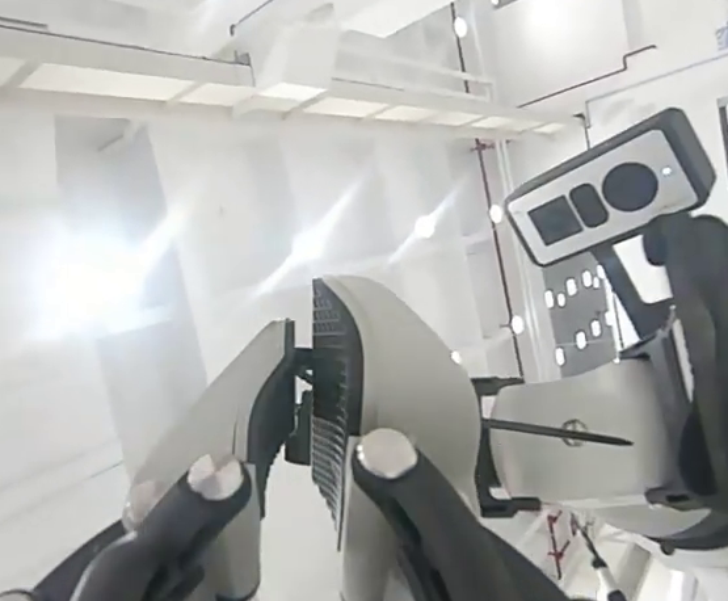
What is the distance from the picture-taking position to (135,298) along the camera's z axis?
18.798ft

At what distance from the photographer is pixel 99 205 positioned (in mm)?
5565

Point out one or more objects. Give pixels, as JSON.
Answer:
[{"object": "zip tie", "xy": [559, 433]}]

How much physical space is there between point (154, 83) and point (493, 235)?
209.56 inches

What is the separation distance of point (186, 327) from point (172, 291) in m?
0.41

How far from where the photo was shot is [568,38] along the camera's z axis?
7.66 meters

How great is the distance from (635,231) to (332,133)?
746.7cm

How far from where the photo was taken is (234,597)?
0.293ft

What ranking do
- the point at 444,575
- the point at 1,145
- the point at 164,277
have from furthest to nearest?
the point at 164,277 → the point at 1,145 → the point at 444,575

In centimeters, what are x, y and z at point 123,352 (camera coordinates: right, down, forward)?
(-245.0, 53.0, 562.4)

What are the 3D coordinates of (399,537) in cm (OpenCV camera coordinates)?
(0.4, 3.4, 8.4)

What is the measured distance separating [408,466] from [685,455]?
14.1 cm

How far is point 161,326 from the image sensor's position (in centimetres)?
590.1

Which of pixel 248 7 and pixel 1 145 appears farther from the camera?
pixel 248 7

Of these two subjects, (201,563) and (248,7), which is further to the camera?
(248,7)

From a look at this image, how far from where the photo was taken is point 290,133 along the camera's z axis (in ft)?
22.87

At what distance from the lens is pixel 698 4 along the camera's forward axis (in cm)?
667.8

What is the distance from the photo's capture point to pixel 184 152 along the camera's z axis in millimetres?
6164
